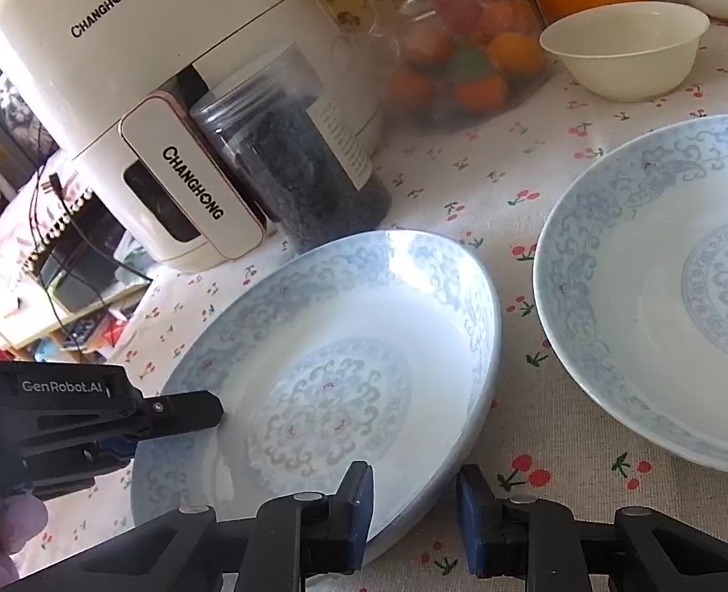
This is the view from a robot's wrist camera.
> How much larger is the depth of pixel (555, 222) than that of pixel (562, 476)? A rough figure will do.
approximately 0.04 m
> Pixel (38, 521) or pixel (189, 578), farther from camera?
pixel (38, 521)
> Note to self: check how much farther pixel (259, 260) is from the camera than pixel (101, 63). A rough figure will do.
approximately 0.08 m
